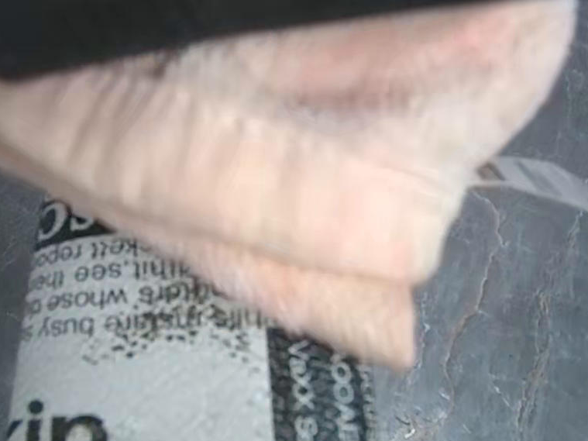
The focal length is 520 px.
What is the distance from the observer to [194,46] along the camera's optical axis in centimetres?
6.4

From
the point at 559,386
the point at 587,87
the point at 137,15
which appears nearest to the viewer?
the point at 137,15

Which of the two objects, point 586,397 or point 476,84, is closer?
point 476,84

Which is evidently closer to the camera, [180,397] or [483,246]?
[180,397]

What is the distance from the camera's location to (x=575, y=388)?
11.81 inches

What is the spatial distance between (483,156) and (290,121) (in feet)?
0.10

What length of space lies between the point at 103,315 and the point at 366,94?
49 mm

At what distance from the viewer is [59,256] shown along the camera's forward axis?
0.08 metres

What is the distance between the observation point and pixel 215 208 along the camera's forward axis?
0.07 metres

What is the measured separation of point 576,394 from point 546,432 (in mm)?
27

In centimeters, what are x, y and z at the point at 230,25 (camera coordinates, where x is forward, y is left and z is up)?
(6.1, 0.8, 2.1)

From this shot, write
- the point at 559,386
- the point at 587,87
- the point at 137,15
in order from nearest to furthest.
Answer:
the point at 137,15 < the point at 559,386 < the point at 587,87

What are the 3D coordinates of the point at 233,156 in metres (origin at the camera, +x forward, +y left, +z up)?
(0.066, 0.008, 0.007)

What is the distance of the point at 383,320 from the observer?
0.250ft

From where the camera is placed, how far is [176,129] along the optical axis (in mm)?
64

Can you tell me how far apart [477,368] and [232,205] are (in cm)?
25.2

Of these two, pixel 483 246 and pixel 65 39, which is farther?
pixel 483 246

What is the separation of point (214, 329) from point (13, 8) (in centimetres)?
4.9

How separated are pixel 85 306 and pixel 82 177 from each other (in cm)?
2.4

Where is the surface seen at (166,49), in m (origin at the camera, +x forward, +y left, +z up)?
(0.063, 0.016, 0.020)

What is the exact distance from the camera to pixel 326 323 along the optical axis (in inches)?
2.96

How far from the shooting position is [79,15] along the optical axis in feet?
0.20

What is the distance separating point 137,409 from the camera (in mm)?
73
